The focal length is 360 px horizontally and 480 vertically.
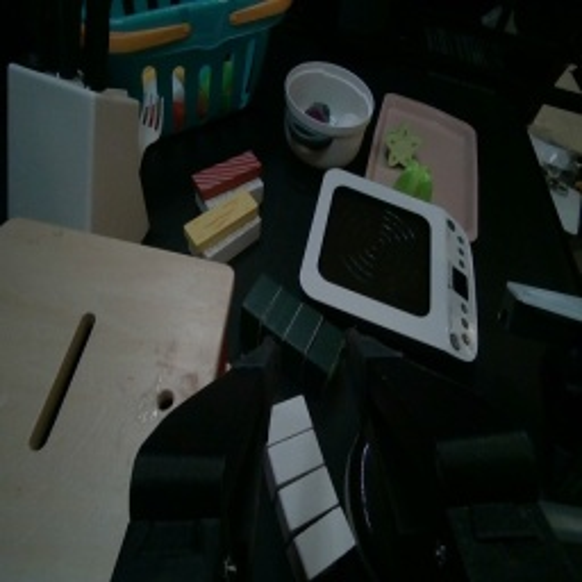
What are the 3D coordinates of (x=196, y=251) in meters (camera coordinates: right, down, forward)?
(-0.099, -0.033, 0.370)

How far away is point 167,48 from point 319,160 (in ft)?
0.672

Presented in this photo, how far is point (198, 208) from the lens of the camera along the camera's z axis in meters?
0.419

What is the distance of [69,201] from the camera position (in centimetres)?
29.7

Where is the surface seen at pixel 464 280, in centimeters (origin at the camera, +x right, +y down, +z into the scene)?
(19.2, -1.1, 39.4)

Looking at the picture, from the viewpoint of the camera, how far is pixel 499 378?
37.9 cm

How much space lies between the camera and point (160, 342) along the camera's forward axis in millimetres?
210

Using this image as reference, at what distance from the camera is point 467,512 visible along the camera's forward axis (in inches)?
2.71

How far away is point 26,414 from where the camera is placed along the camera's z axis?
0.182 meters

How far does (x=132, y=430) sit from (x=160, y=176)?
30.6 centimetres

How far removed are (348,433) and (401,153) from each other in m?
0.327

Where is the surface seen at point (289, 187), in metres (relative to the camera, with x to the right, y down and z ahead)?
(-0.003, -0.103, 0.461)

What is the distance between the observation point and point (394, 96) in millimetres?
585

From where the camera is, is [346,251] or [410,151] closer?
[346,251]

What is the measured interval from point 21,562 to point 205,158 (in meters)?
0.378

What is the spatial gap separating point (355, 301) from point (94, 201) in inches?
9.60

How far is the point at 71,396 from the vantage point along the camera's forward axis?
189mm

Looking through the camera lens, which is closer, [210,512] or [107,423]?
[210,512]

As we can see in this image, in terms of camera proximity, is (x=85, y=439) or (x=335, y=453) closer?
(x=85, y=439)

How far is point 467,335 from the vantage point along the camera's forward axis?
1.174 ft

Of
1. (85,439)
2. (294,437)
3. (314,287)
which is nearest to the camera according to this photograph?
(85,439)

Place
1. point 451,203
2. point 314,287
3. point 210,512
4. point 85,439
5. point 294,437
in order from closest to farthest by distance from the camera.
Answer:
point 210,512
point 85,439
point 294,437
point 314,287
point 451,203

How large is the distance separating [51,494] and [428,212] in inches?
15.90
